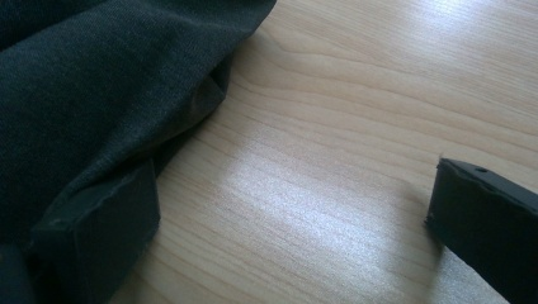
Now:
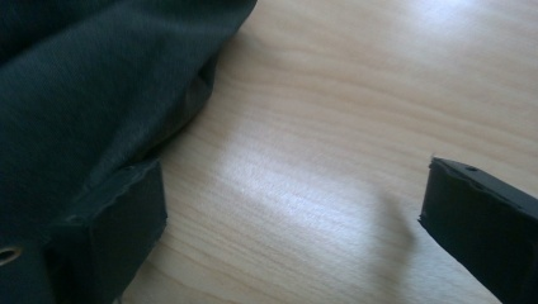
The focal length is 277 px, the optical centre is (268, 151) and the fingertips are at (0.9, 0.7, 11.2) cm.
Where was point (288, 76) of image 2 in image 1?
[311, 81]
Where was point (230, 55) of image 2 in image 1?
[247, 58]
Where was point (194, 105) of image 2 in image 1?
[202, 109]
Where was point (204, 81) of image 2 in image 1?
[217, 83]
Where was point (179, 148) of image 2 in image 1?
[189, 158]
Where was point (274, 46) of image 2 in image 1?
[295, 49]
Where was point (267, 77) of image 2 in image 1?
[287, 83]
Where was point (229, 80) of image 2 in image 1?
[245, 84]
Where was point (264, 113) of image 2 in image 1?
[285, 121]
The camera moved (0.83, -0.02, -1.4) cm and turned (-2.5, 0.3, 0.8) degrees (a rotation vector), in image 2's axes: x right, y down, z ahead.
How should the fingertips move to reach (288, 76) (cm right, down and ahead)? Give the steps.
Same point in image 1: (311, 81)
Lens distortion: small
With the camera's turn undone = (311, 81) rotated by (2.5, -0.3, -0.8) degrees = (309, 67)
Disparity in x = 309 − 288 = 21 px
Pixels from centre = 309 − 268 = 41 px
Depth = (focal length × move right − pixels from centre × move ahead) / disparity = (277 × 0.83 − 41 × (-1.4)) / 21 = (229.91 − (-57.4)) / 21 = 287.31 / 21 = 13.7 cm
Right of the camera = (x − centre x) × depth / focal length = (288 − 268) × 13.7 / 277 = 1.0 cm
Down from the camera = (y − centre y) × depth / focal length = (76 − 151) × 13.7 / 277 = -3.7 cm
Offset = (right, down, depth) − fingertips = (1.0, -3.7, 13.7) − (0.9, 0.7, 11.2) = (0.1, -4.4, 2.5) cm
If I closed now, would that point be between the fingertips? no
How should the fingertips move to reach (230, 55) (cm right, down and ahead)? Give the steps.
Same point in image 1: (247, 58)
Lens distortion: small
With the camera's turn undone = (247, 58) rotated by (2.5, -0.3, -0.8) degrees = (244, 45)
Disparity in x = 244 − 230 = 14 px
Pixels from centre = 244 − 268 = -24 px
Depth = (focal length × move right − pixels from centre × move ahead) / disparity = (277 × 0.83 − (-24) × (-1.4)) / 14 = (229.91 − 33.6) / 14 = 196.31 / 14 = 14.0 cm
Right of the camera = (x − centre x) × depth / focal length = (230 − 268) × 14.0 / 277 = -1.9 cm
Down from the camera = (y − centre y) × depth / focal length = (55 − 151) × 14.0 / 277 = -4.9 cm
Offset = (right, down, depth) − fingertips = (-1.9, -4.9, 14.0) − (0.9, 0.7, 11.2) = (-2.8, -5.6, 2.8) cm
If I closed now, would that point be between the fingertips? no
